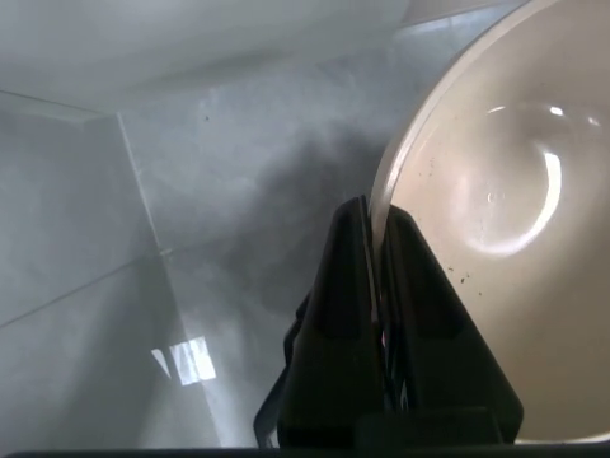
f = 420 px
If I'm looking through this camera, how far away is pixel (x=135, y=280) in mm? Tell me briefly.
Around 656 millimeters.

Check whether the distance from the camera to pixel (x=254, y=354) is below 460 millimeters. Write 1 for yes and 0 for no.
0

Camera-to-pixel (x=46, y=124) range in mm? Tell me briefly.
About 516 millimeters from the camera.

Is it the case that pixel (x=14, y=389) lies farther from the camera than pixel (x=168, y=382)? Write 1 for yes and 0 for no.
0

